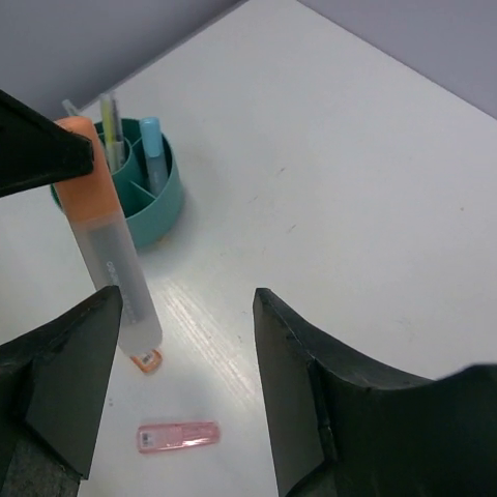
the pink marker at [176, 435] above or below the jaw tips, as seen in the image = below
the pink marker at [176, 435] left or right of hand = left
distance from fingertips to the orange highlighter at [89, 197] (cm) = 6.0
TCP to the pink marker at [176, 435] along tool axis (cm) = 3.8
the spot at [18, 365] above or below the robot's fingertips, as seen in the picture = below
